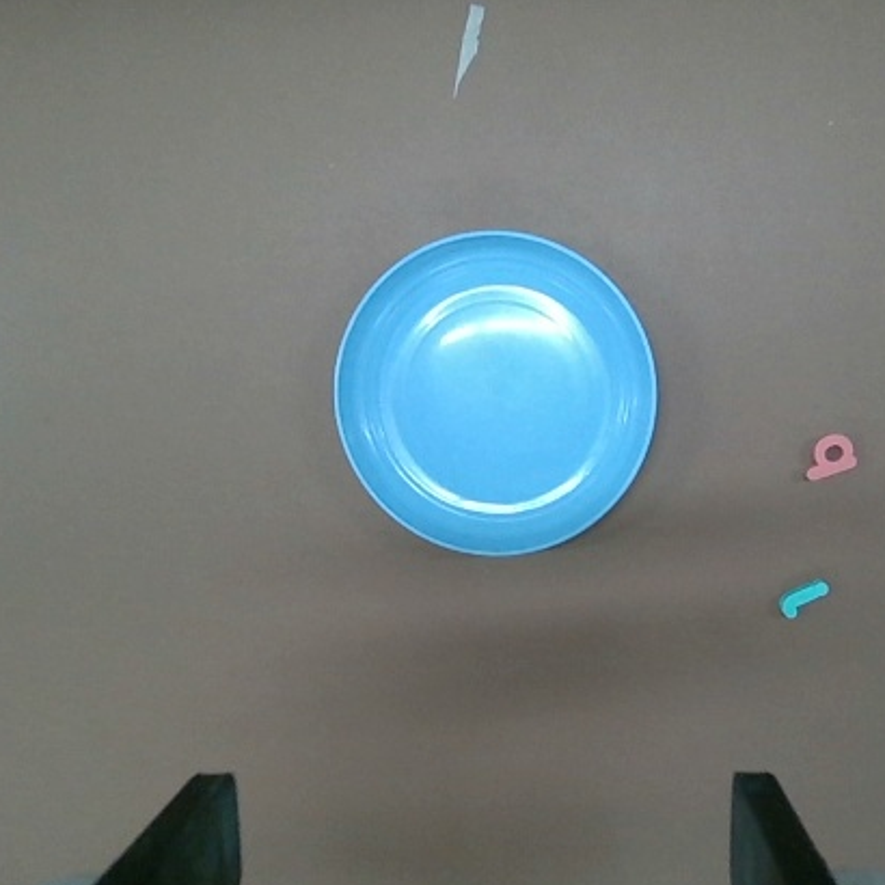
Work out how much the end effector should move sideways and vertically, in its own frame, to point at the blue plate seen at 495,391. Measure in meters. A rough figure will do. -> left 0.02 meters, up 0.08 meters
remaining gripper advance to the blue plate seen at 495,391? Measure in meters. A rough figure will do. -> 0.37 meters
